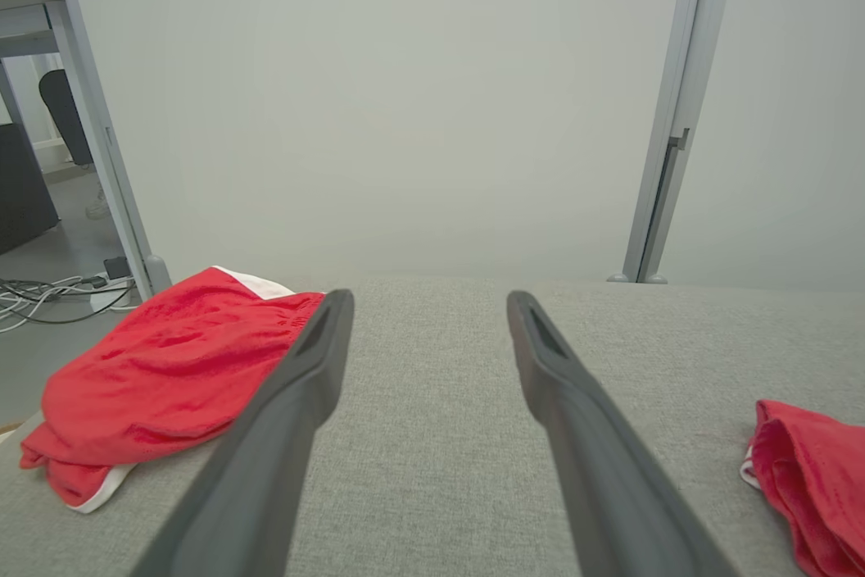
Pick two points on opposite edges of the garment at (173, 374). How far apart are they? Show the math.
Actual size: about 23.4 cm
Edges: (46, 476), (284, 287)
Size in the image = sqrt((284 - 46)^2 + (476 - 287)^2) = 304 px
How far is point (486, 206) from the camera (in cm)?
71.5
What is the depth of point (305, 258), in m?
0.808
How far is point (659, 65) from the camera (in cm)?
58.8
